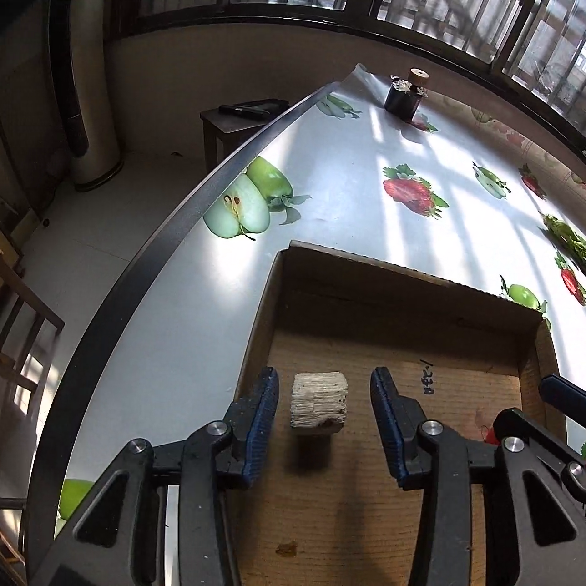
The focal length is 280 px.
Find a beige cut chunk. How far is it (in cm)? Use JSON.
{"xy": [317, 393], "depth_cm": 11.9}
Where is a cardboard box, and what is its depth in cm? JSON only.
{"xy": [325, 515], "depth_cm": 11.2}
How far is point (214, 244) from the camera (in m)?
0.160
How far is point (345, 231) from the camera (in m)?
0.215
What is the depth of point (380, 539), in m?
0.107
